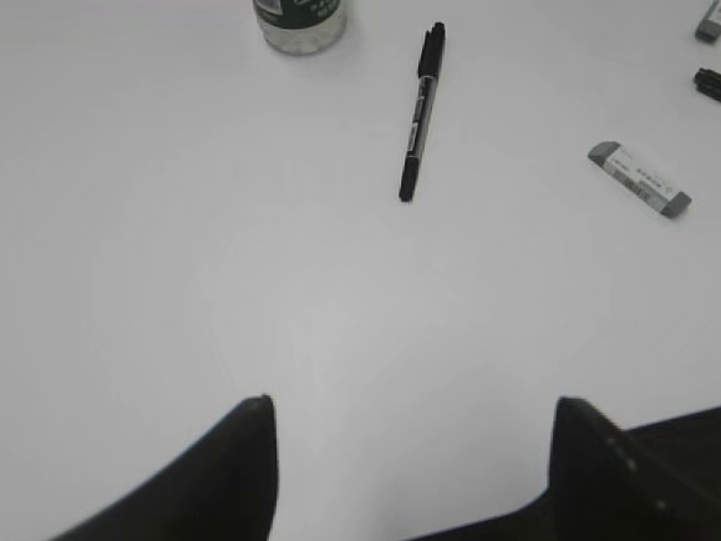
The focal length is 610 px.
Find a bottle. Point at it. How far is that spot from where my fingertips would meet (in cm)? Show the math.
Where the fingertips would meet: at (412, 458), depth ≈ 12.0 cm
Bottle: at (300, 28), depth ≈ 40.0 cm
Ahead = object depth − fingertip depth = 40.0 − 12.0 = 28.0 cm
Right of the fingertips ≈ -6.6 cm
Down from the fingertips ≈ -19.7 cm
Total distance = √(ahead² + right² + down²) = √(28.0² + (-6.6)² + (-19.7)²) = 34.9 cm
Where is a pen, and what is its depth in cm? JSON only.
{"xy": [430, 61], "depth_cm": 40.8}
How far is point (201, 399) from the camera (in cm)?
32.8
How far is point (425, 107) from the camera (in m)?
0.39
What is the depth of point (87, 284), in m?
0.36
